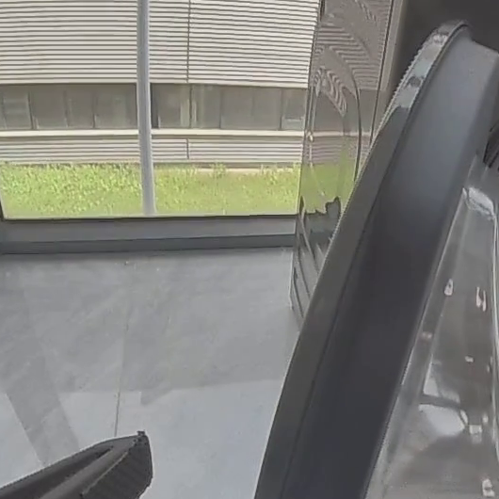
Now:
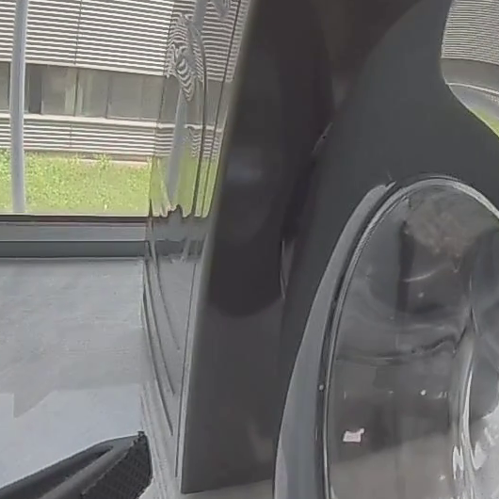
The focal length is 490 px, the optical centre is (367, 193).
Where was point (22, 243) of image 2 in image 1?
[183, 239]
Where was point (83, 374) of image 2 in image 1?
[245, 343]
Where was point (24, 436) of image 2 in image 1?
[200, 392]
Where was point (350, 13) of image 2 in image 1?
hidden
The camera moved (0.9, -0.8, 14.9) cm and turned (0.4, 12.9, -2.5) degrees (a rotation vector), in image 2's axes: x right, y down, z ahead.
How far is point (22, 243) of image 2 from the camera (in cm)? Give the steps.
Match in image 1: (183, 239)
Lens distortion: too large to triangulate
Depth ≈ 88.5 cm
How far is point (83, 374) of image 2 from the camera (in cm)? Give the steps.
Match in image 1: (245, 343)
Lens distortion: too large to triangulate
Depth ≈ 71.7 cm
